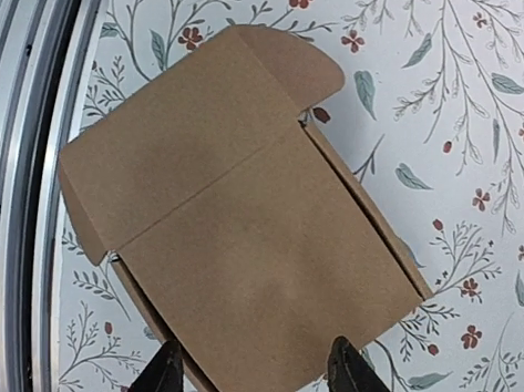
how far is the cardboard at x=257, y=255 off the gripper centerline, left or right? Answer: Right by 2 millimeters.
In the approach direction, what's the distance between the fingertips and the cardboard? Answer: 63 millimeters.
